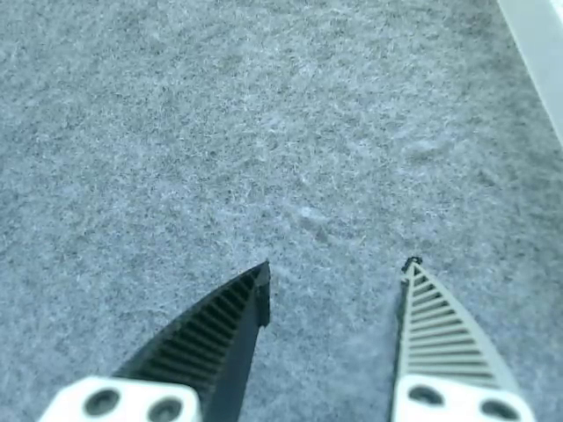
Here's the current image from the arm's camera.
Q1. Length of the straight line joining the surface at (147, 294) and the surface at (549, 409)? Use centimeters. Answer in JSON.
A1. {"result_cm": 14.8}

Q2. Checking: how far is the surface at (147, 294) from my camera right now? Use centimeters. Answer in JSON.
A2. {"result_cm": 16.6}

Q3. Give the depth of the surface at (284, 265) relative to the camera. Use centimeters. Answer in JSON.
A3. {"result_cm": 15.4}

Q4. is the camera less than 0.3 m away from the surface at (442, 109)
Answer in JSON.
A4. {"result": true}

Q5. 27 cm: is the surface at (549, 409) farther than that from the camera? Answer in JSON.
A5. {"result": false}

